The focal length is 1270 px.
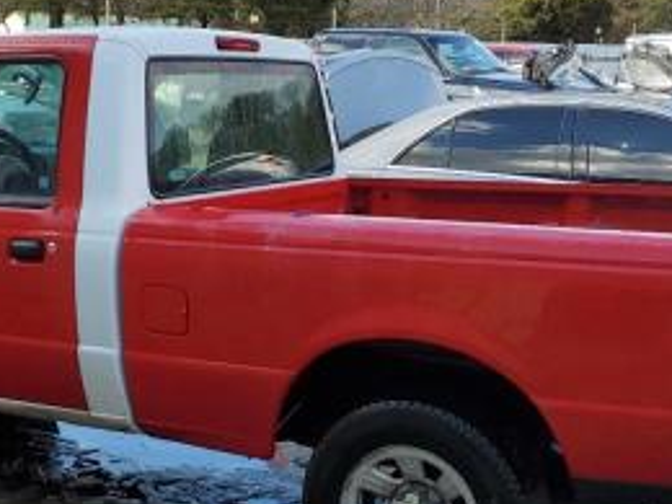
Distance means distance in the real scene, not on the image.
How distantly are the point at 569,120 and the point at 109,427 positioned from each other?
12.1ft

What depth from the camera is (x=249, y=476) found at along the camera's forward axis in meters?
5.62

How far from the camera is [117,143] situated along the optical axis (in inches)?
176

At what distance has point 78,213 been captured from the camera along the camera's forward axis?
14.6ft

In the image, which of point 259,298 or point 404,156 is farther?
point 404,156

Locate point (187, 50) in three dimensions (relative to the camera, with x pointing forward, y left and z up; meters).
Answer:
(4.82, 0.56, 0.75)

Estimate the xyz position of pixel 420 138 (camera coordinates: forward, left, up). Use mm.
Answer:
(7560, -483, 654)

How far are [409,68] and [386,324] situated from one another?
7271mm

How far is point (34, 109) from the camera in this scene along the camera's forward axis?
4679 mm

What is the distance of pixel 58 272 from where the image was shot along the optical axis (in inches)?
176

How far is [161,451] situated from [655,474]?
2.87 meters

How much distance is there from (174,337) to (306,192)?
3.89 feet

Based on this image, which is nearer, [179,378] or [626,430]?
[626,430]

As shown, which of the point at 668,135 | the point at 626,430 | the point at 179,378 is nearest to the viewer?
the point at 626,430

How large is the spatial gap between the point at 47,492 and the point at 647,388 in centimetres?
284

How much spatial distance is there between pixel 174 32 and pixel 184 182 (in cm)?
62

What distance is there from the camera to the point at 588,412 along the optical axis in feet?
12.2

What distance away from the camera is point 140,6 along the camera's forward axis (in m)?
45.2

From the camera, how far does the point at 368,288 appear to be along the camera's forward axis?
3926 millimetres

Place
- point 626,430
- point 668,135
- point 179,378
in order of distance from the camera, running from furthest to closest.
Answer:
1. point 668,135
2. point 179,378
3. point 626,430

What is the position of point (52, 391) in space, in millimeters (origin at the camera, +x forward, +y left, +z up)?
(4633, 1050, -515)

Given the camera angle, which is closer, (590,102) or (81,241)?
(81,241)

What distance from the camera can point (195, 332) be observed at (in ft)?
14.0
